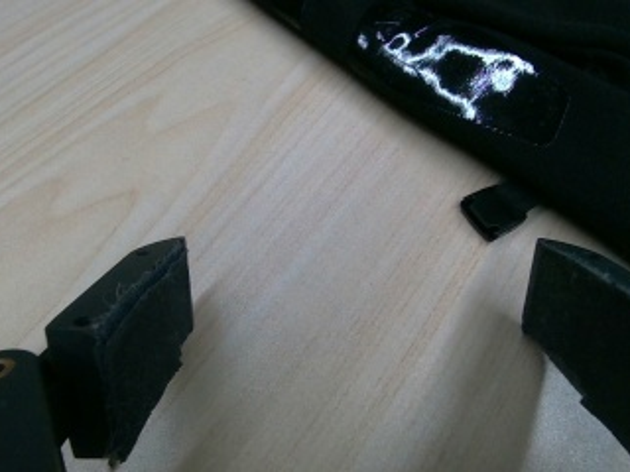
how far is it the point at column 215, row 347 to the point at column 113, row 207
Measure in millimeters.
approximately 51 millimeters
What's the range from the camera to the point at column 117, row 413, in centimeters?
approximately 6.3 centimeters
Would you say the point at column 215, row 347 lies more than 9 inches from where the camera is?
no
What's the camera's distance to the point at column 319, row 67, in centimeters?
approximately 14.5 centimeters
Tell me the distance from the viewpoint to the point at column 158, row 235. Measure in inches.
approximately 4.6 inches
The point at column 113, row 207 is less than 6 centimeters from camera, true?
no
